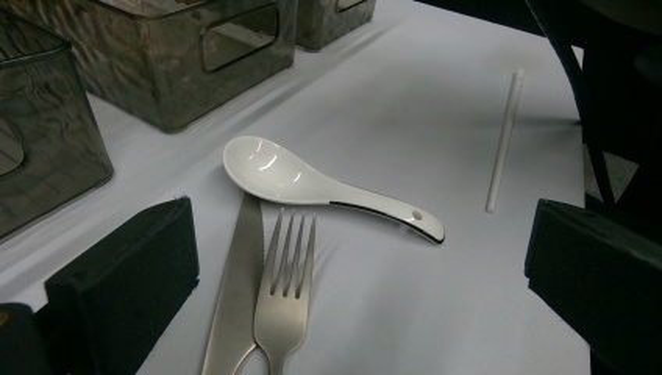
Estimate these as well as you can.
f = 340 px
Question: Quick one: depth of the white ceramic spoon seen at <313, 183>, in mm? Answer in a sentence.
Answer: The camera sees the white ceramic spoon seen at <313, 183> at a depth of 207 mm.

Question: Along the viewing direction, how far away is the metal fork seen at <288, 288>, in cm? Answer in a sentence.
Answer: From the lens, the metal fork seen at <288, 288> is about 16.3 cm away.

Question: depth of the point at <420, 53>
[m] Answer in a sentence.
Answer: From the lens, the point at <420, 53> is about 0.386 m away.

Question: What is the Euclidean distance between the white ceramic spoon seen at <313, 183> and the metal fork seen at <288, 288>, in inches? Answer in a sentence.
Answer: The actual distance between the white ceramic spoon seen at <313, 183> and the metal fork seen at <288, 288> is close to 2.7 in.

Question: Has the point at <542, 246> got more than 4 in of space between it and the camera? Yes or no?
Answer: no

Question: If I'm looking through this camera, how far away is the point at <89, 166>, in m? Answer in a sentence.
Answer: The point at <89, 166> is at a depth of 0.182 m.

